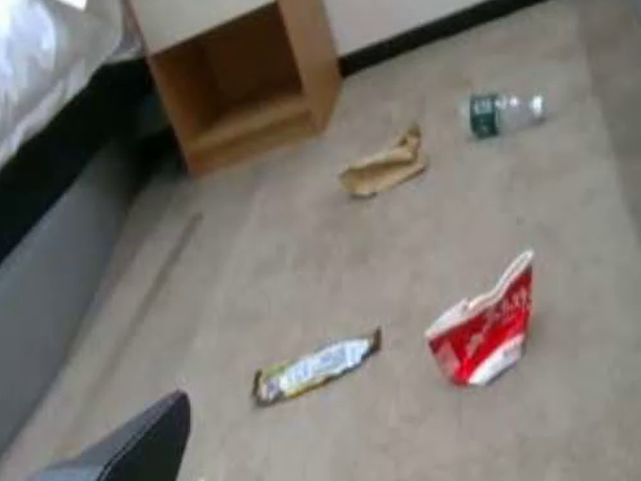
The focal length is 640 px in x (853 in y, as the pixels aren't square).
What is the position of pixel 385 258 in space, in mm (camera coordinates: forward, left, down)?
(1129, -118, 25)

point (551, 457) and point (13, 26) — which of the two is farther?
point (13, 26)

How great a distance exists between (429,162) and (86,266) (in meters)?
0.80

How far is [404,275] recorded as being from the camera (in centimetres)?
106.7

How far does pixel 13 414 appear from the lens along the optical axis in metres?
1.21

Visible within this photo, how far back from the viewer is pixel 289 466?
847mm

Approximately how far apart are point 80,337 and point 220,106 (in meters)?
0.75

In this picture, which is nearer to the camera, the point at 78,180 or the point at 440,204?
the point at 440,204

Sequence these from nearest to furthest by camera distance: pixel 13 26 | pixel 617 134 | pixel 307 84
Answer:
pixel 617 134 < pixel 13 26 < pixel 307 84

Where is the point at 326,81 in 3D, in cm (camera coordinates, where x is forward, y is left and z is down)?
(181.0, -2.5, -32.6)

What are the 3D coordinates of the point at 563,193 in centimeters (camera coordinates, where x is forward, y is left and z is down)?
(104.6, -41.2, -6.0)

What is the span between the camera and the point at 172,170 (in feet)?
6.42

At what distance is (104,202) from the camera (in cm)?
168.8

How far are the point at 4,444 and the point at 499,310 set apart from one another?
2.974 ft

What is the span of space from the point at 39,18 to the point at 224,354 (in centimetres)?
70.4

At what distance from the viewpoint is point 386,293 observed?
1.04 meters

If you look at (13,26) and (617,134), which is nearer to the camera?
(617,134)

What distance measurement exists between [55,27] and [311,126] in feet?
1.99

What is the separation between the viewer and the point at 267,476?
84.9cm

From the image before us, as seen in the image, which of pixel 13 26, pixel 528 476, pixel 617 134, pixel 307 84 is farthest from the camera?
pixel 307 84

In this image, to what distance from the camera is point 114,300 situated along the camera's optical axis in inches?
57.59

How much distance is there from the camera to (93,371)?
1263 millimetres

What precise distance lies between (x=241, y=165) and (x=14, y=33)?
588 millimetres
